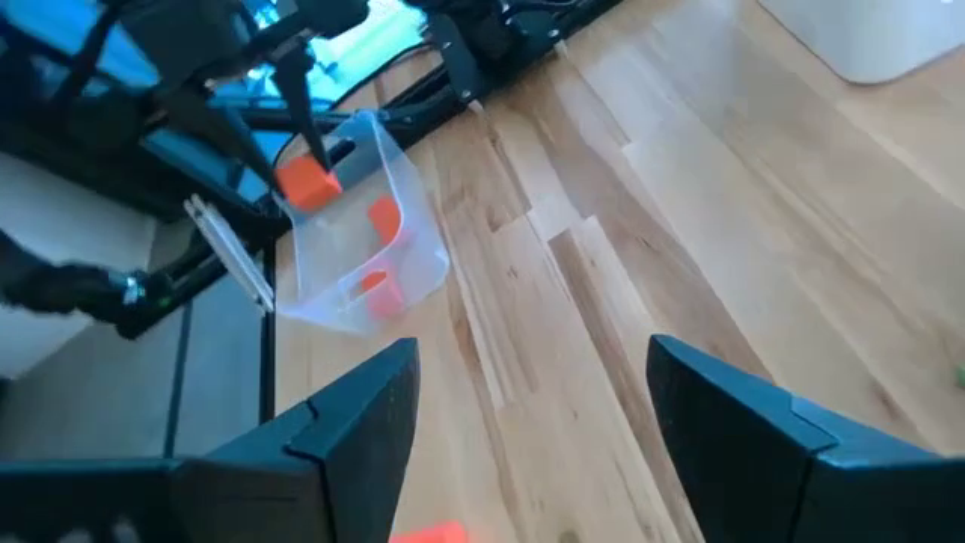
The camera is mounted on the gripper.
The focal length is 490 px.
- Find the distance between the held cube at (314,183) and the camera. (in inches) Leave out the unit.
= 14
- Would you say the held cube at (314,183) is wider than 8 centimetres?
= no
